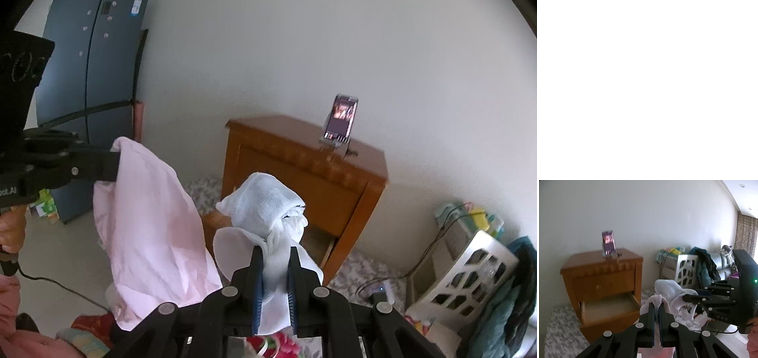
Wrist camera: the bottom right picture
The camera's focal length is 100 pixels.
1. Taking the phone located at (609, 244) as the closer one, how much farther is the white basket located at (686, 269)? Tell me briefly.
Roughly 45.1 cm farther from the camera.
2. If I drew a straight line from the white basket located at (686, 269) to the wooden nightstand located at (602, 271), how long would it be? Tell me briefly.
About 84.2 cm, straight-line.
3. For this image, determine the depth of the wooden nightstand located at (602, 271). Tell me briefly.
Roughly 50.8 cm from the viewpoint.
4. Say whether the spot at pixel (586, 211) sits closer to the lens than the spot at pixel (704, 238) does. Yes or no?
yes
5. Could you figure out which of the spot at pixel (642, 347) and the spot at pixel (686, 202) is farther away? Tell me briefly.
The spot at pixel (686, 202) is farther.
